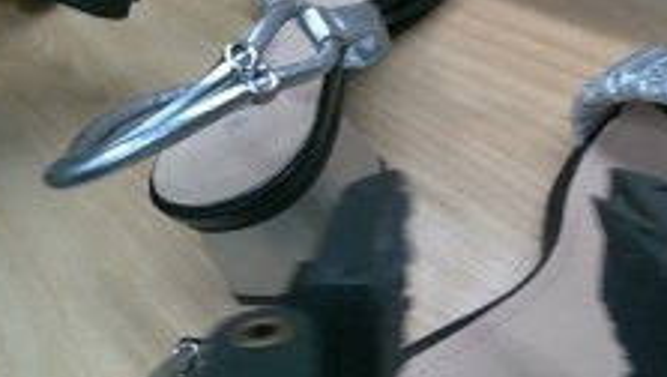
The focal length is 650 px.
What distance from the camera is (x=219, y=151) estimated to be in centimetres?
19.0

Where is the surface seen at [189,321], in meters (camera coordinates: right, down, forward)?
(-0.045, 0.043, 0.221)

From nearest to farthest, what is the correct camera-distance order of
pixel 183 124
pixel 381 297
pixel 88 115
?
pixel 381 297 → pixel 183 124 → pixel 88 115

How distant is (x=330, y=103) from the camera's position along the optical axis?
181mm

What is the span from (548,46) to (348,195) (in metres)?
0.180

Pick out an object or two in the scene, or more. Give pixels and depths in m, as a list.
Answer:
- silver-strapped sandal (557, 336): 0.141 m

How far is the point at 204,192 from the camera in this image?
17.9cm

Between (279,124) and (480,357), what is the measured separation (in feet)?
0.286

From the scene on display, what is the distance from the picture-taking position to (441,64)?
26.0cm

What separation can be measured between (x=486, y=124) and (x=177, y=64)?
0.157 meters

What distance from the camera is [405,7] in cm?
27.0

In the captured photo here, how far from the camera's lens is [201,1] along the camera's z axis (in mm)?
350

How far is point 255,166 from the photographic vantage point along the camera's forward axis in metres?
0.179

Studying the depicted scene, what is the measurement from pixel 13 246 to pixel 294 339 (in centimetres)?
23.6

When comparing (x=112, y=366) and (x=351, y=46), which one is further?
(x=112, y=366)

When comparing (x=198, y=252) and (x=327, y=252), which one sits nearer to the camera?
(x=327, y=252)

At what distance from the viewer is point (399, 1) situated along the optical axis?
0.267 meters

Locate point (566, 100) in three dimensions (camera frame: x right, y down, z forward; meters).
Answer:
(0.085, -0.032, 0.226)
